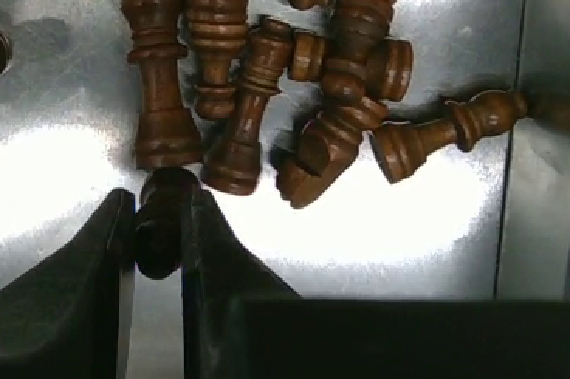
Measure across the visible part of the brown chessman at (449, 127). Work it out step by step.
Real size ≈ 4.3 cm
Opposite edges: (376, 159), (521, 96)
Size in the image = √((521 − 376)² + (159 − 96)²) = 158 px
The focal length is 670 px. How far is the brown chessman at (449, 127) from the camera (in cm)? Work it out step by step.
Depth = focal length × real size ÷ size in the image = 670 × 4.3 ÷ 158 = 18.2 cm
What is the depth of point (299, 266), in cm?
20.9
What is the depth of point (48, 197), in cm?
20.1
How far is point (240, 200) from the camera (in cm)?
20.2
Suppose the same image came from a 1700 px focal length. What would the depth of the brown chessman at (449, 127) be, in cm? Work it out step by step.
Depth = focal length × real size ÷ size in the image = 1700 × 4.3 ÷ 158 = 46.3 cm
